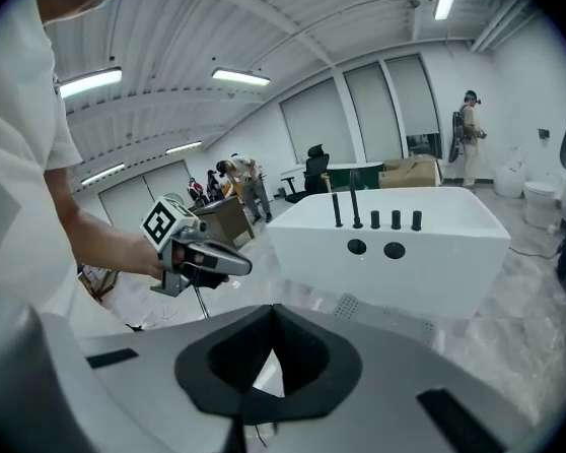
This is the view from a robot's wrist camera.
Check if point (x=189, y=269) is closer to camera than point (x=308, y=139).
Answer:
yes
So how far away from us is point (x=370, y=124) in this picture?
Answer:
2.64 m
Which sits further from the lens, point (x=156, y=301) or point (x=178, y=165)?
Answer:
point (x=178, y=165)
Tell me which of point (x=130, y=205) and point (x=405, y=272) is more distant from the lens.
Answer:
point (x=130, y=205)
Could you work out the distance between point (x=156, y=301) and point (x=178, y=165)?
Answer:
4.82 m
